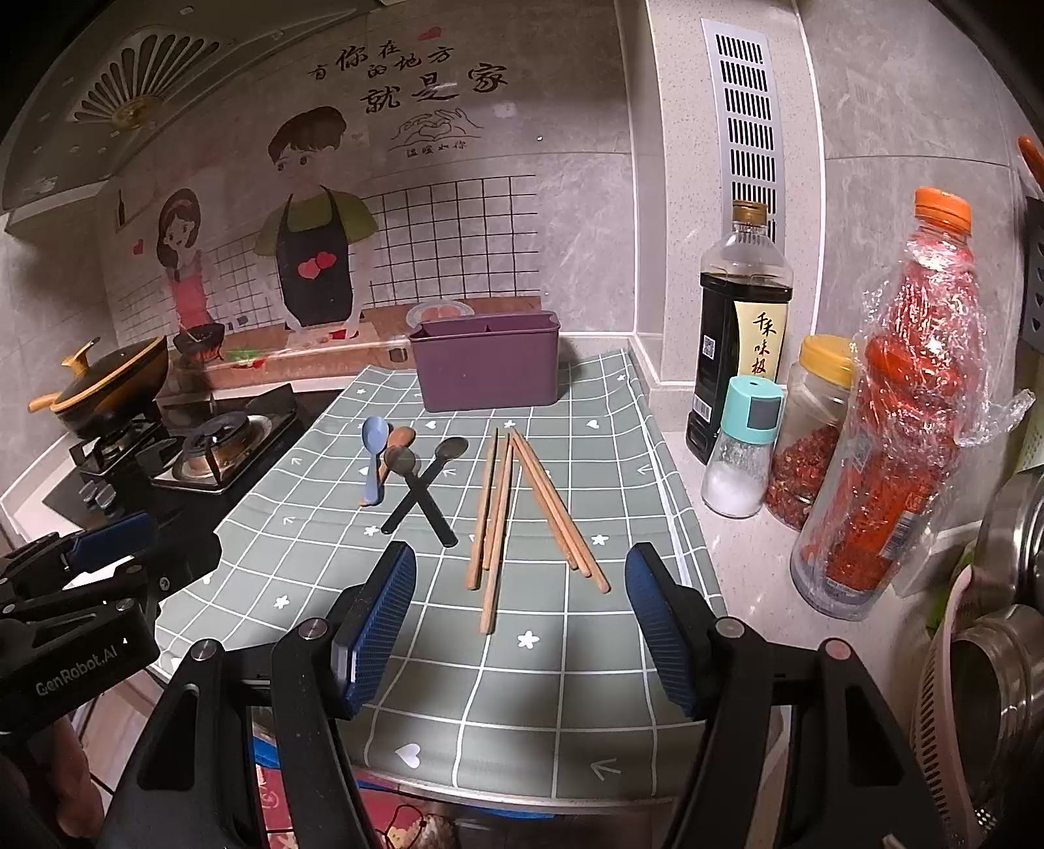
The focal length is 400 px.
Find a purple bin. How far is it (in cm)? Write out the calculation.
Location: (502, 358)
Endpoints: (416, 365), (556, 357)
Apparent span = √((556 - 416)² + (365 - 357)²) = 140 px
Physical span ≈ 17.9 cm
Depth = focal length · physical span / apparent span = 400 · 17.9 / 140 = 51.1 cm
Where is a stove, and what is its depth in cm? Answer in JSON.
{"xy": [190, 458], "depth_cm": 42.6}
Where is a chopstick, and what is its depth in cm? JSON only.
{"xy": [491, 455], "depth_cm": 42.9}
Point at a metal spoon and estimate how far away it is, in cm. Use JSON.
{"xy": [400, 461], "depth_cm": 43.4}
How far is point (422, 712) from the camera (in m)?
0.188
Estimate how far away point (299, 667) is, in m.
0.061
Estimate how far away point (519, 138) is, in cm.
46.6
